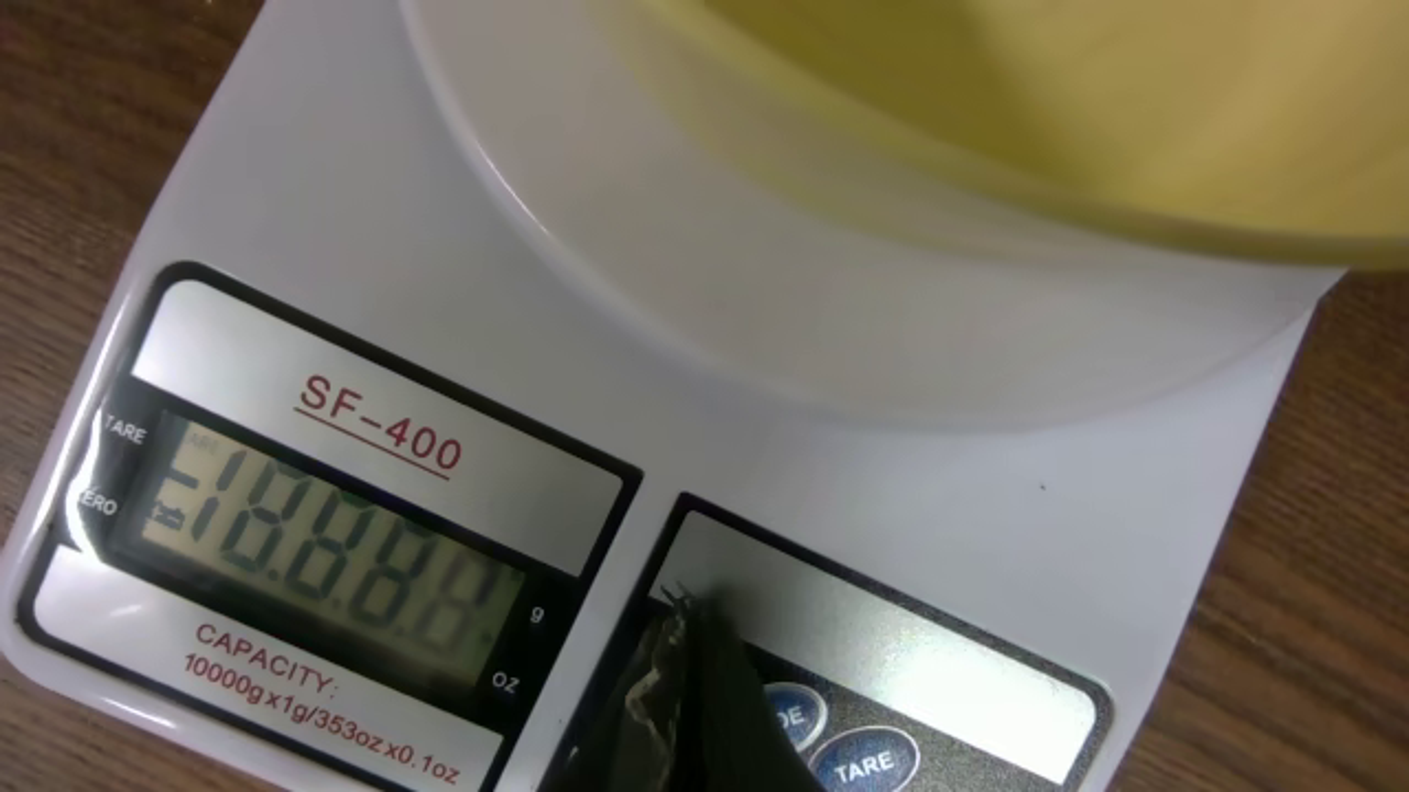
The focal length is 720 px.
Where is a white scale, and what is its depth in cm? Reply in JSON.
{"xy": [412, 441], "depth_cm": 9.5}
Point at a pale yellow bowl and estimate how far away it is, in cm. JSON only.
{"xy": [1185, 124], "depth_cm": 8.5}
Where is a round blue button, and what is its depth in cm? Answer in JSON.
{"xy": [800, 707], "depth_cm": 9.8}
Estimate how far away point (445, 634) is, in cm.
9.7
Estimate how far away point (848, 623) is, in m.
0.10
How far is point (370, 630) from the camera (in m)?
0.10
